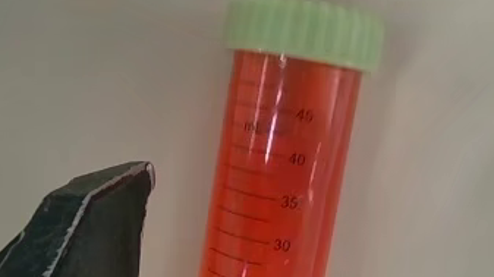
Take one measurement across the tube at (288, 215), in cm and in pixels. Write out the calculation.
True size ≈ 2.9 cm
Endpoints: (209, 206), (334, 221)
Apparent size = sqrt((334 - 209)^2 + (221 - 206)^2) = 126 px
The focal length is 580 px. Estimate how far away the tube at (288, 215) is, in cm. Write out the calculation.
Depth = focal length * true size / apparent size = 580 * 2.9 / 126 = 13.3 cm
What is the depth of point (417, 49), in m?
0.14
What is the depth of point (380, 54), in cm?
14.5
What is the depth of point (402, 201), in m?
0.15
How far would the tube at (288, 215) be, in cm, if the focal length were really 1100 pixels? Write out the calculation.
Depth = focal length * true size / apparent size = 1100 * 2.9 / 126 = 25.3 cm
